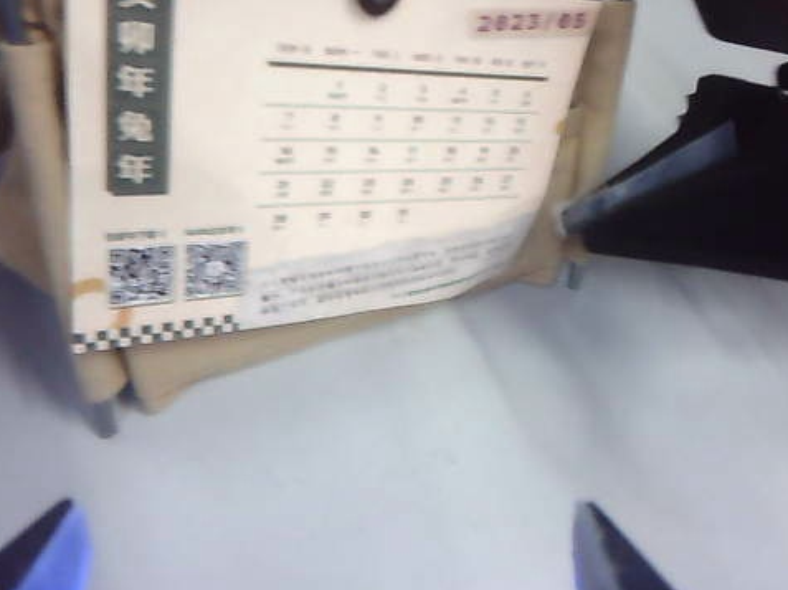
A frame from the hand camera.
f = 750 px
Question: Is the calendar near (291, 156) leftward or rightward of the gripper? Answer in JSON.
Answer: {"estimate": "left"}

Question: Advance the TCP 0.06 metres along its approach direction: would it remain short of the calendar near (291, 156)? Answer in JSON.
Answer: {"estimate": true}

